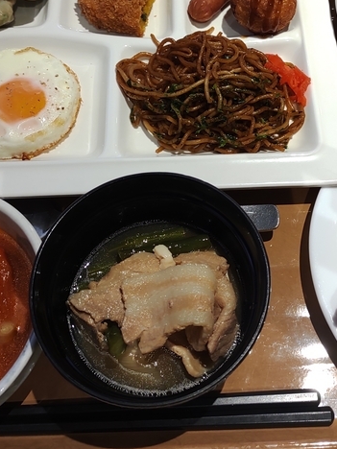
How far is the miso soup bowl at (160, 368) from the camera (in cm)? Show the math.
Endpoints: (30, 290), (270, 290)
Actual size ~ 12.3 cm
Size in pixels = 270 - 30 = 240 px
Focal length ~ 600 px
Depth = focal length * actual size / size in pixels = 600 * 12.3 / 240 = 30.8 cm
